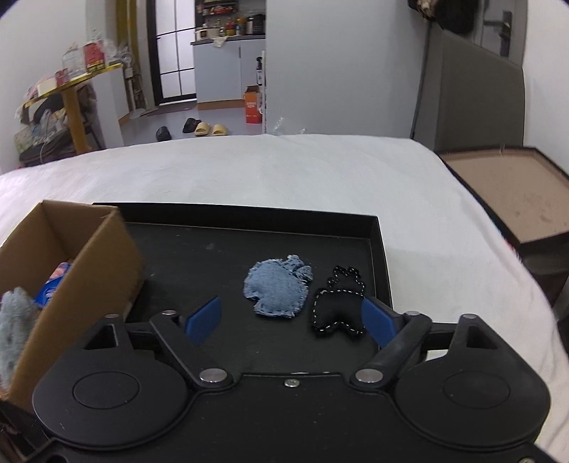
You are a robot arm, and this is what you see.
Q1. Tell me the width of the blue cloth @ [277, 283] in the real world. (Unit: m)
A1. I'd estimate 0.062 m.

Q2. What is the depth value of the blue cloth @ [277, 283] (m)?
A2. It's about 0.243 m away.

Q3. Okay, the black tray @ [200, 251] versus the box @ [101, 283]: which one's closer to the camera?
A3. I'd say the box.

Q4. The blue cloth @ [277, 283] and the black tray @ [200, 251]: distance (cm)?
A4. approx 11.2 cm

